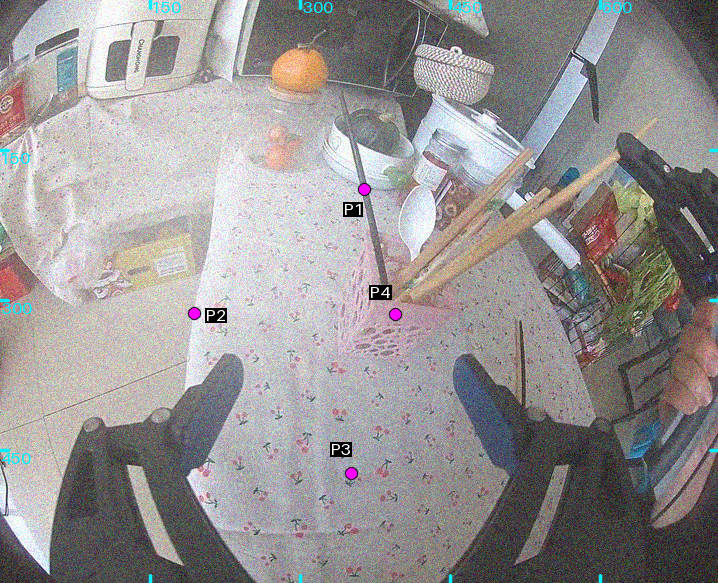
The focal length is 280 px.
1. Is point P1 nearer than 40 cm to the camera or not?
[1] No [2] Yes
[2] Yes
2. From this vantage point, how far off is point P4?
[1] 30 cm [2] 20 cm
[2] 20 cm
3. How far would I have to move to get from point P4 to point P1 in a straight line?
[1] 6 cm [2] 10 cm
[2] 10 cm
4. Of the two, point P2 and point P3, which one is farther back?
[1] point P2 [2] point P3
[1] point P2
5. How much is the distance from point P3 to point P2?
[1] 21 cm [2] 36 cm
[1] 21 cm
